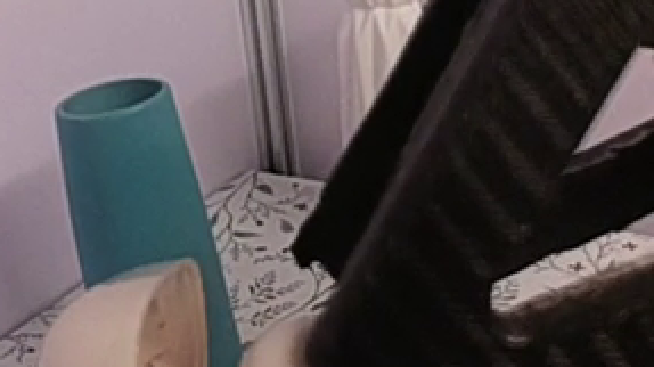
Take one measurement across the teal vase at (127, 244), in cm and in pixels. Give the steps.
Real size ≈ 8.3 cm
Edge pixels: (80, 257), (207, 223)
Apparent size = √((207 - 80)² + (257 - 223)²) = 131 px
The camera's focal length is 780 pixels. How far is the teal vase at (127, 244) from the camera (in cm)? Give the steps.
Distance = focal length × real size / apparent size = 780 × 8.3 / 131 = 49.4 cm
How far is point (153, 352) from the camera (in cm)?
7.9
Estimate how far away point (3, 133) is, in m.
0.59
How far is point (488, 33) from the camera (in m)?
0.05
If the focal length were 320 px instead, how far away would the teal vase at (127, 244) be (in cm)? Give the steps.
Distance = focal length × real size / apparent size = 320 × 8.3 / 131 = 20.3 cm
